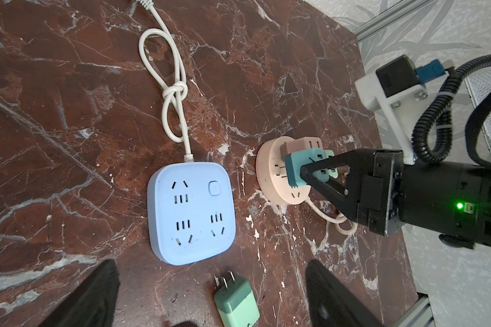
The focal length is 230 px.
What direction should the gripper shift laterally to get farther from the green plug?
Left
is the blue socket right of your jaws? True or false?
False
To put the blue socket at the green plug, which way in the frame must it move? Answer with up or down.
Down
